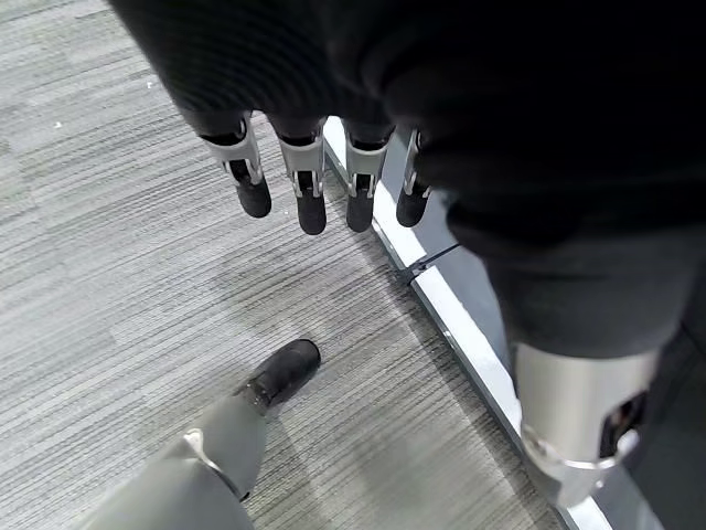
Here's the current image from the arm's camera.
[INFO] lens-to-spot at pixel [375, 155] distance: 14.8 centimetres.
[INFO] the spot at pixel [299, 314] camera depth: 54.6 centimetres.
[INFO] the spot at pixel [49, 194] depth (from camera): 52.5 centimetres.
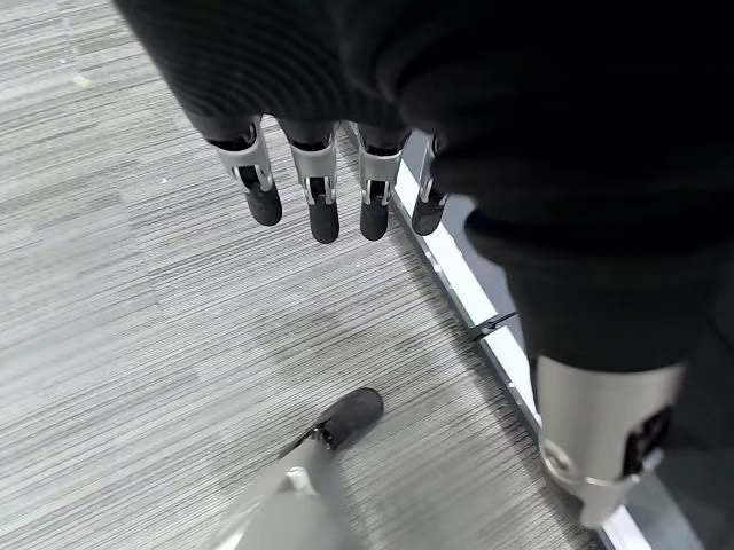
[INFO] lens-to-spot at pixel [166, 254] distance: 59.9 centimetres.
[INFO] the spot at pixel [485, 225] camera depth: 6.2 centimetres.
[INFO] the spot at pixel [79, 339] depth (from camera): 55.0 centimetres.
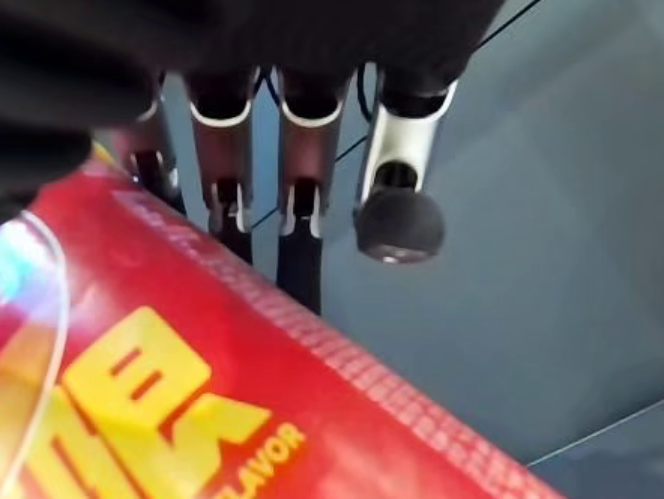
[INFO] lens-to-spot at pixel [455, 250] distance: 40.7 centimetres.
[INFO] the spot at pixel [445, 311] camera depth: 41.0 centimetres.
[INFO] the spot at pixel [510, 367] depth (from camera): 40.6 centimetres.
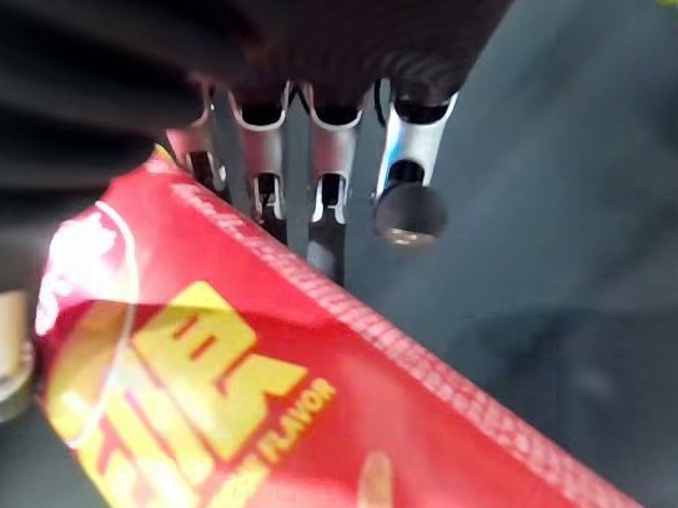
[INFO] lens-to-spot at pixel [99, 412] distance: 7.2 centimetres.
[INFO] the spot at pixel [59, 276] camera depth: 8.4 centimetres.
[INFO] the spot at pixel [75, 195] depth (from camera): 6.1 centimetres.
